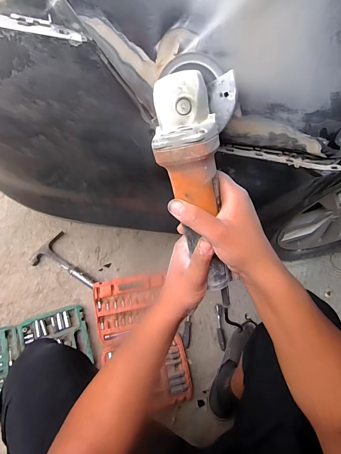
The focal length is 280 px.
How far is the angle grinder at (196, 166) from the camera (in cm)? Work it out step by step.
Opposite edges: (221, 74), (215, 289)
Physical size parallel to the image plane ≈ 25.9 cm
Apparent size = sqrt((221 - 215)^2 + (289 - 74)^2) = 215 px
Distance from the camera = focal length * physical size / apparent size = 280 * 25.9 / 215 = 33.7 cm
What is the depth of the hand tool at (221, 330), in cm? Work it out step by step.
Opposite edges: (218, 303), (223, 351)
Physical size parallel to the image plane ≈ 16.1 cm
Apparent size = sqrt((223 - 218)^2 + (351 - 303)^2) = 48 px
Distance from the camera = focal length * physical size / apparent size = 280 * 16.1 / 48 = 93.9 cm
